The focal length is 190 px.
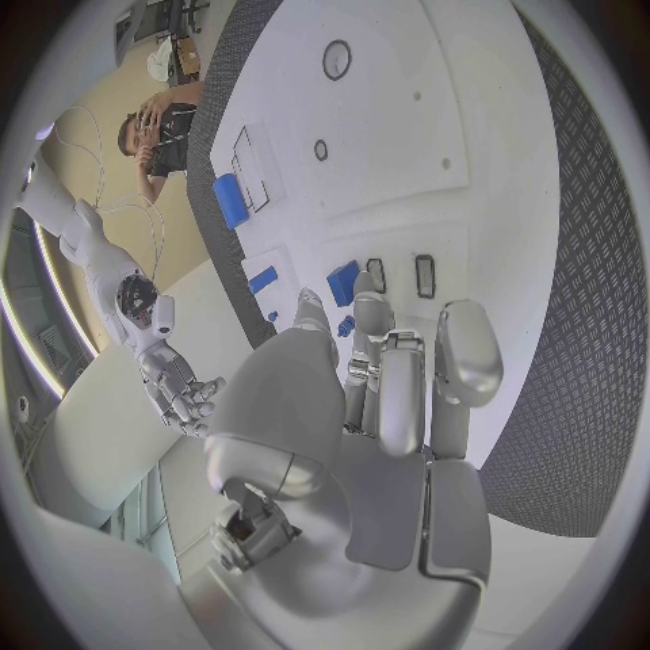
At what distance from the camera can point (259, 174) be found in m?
0.14

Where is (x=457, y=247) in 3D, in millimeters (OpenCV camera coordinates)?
(69, -35, 81)

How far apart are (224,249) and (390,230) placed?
430 millimetres

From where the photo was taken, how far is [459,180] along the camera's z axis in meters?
0.06

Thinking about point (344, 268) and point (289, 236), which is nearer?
point (344, 268)

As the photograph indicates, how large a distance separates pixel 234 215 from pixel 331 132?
173mm

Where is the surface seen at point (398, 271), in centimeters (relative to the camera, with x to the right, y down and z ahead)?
(4.6, -3.0, 11.4)

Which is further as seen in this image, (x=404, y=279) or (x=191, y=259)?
(x=191, y=259)

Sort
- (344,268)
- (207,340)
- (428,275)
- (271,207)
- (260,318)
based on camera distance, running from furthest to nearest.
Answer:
1. (207,340)
2. (260,318)
3. (271,207)
4. (344,268)
5. (428,275)

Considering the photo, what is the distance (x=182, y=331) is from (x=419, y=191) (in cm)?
164.0

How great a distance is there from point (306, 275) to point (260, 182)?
0.303ft

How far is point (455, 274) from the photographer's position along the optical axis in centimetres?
8.8

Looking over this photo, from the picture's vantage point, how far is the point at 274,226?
199 mm

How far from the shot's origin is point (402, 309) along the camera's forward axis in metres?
0.13

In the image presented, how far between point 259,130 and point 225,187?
9.4 cm

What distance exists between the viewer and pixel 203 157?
25.3 centimetres

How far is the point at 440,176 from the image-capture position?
0.222 feet

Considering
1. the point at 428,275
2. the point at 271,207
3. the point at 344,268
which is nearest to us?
the point at 428,275

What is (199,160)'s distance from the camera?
0.889ft

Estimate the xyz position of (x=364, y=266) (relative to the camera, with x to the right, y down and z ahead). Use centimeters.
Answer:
(2.7, -3.7, 13.2)

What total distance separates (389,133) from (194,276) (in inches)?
62.55

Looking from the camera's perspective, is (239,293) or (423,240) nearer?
(423,240)

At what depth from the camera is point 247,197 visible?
19.0 cm
